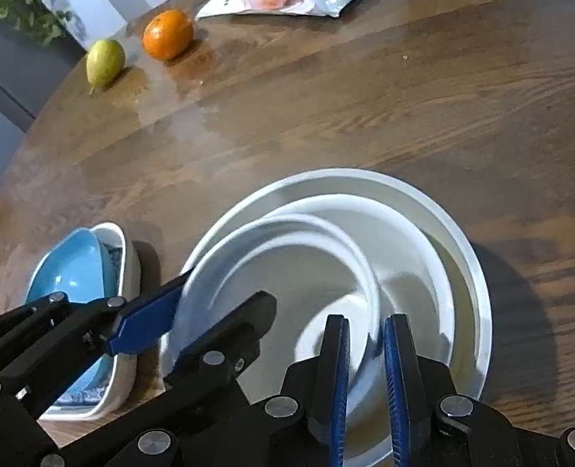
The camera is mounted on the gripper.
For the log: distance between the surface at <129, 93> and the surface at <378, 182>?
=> ~16.2 inches
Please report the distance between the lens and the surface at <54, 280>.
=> The surface at <54, 280> sits about 12.9 inches away.
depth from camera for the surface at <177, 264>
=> The surface at <177, 264> sits about 11.2 inches away.
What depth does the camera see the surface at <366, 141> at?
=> The camera is 10.1 inches from the surface at <366, 141>.
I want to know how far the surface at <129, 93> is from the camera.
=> Looks like 18.3 inches.
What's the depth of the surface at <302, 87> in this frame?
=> It's roughly 12.2 inches from the lens.
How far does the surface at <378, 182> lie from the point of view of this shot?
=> Close to 6.4 inches.
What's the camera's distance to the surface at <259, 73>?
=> It's about 13.6 inches away.
